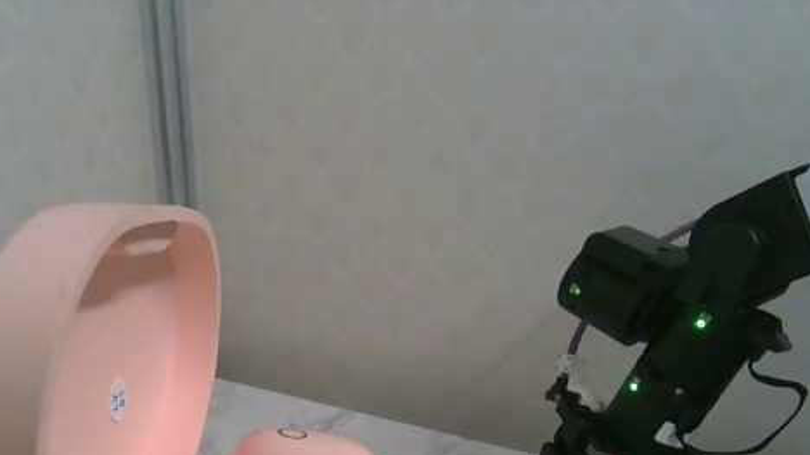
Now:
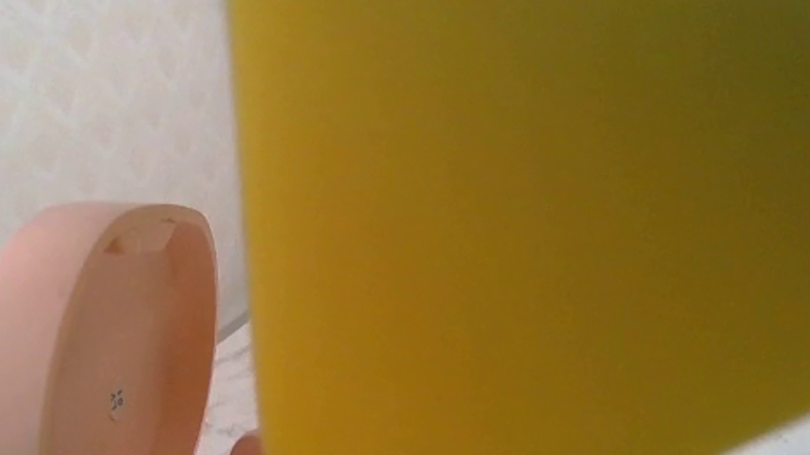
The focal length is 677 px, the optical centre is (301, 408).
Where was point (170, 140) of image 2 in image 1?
hidden
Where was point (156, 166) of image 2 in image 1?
hidden
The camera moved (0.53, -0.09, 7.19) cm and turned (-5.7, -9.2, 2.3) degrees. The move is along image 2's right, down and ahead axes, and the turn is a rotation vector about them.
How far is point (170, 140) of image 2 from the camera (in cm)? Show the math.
Match in image 1: hidden, so can't triangulate
Estimated depth ≈ 64.0 cm
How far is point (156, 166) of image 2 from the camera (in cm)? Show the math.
Match in image 1: hidden, so can't triangulate
Estimated depth ≈ 63.5 cm
